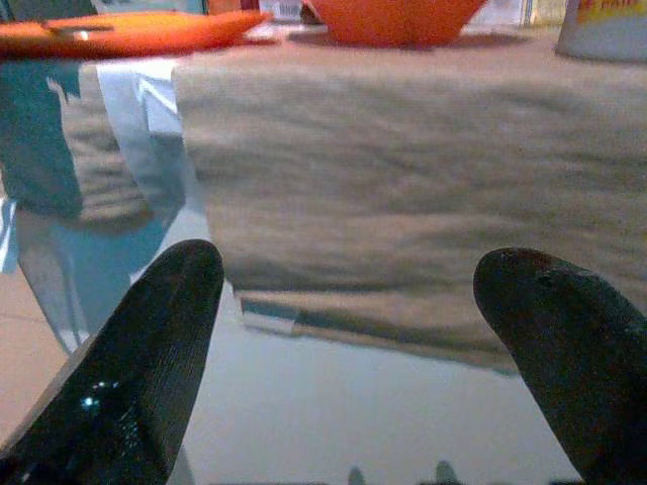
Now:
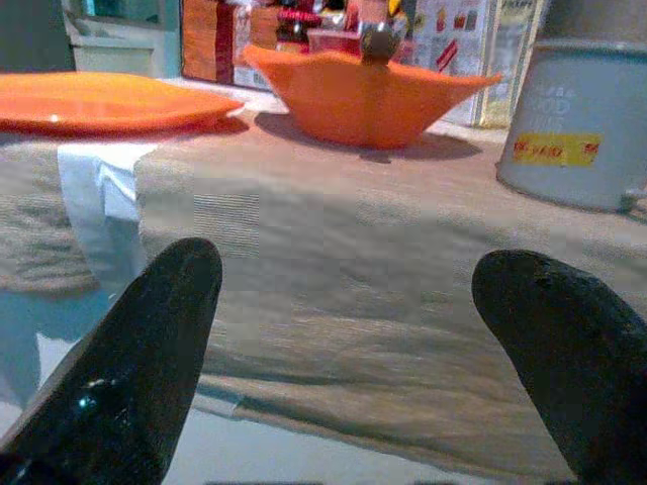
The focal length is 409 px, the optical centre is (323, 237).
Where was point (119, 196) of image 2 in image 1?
[161, 110]
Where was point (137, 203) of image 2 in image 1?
[179, 115]
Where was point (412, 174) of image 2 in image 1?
[460, 58]
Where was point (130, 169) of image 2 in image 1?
[169, 78]
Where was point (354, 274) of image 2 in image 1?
[404, 164]
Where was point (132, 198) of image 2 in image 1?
[174, 110]
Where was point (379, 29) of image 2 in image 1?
out of view
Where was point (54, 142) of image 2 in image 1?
[93, 63]
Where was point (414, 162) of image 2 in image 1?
[461, 51]
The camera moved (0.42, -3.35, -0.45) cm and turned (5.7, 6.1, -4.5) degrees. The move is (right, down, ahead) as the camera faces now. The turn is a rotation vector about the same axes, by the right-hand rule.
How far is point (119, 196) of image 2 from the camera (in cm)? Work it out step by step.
Same point in image 1: (161, 110)
Lens distortion: small
With the camera's turn undone = (161, 110) rotated by (-5.7, -6.1, 4.5) degrees = (123, 134)
Disparity in y = 134 - 196 = -62 px
Pixels from centre = 134 - 237 = -103 px
Depth = (focal length * move down - pixels from centre * move ahead) / disparity = (409 * (-3.35) - (-103) * (-0.45)) / (-62) = (-1370.15 - 46.35) / (-62) = -1416.5 / (-62) = 22.8 cm
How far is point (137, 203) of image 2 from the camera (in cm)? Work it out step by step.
Same point in image 1: (179, 115)
Lens distortion: small
With the camera's turn undone = (179, 115) rotated by (-5.7, -6.1, 4.5) degrees = (141, 141)
Disparity in y = 141 - 203 = -62 px
Pixels from centre = 141 - 237 = -96 px
Depth = (focal length * move down - pixels from centre * move ahead) / disparity = (409 * (-3.35) - (-96) * (-0.45)) / (-62) = (-1370.15 - 43.2) / (-62) = -1413.35 / (-62) = 22.8 cm
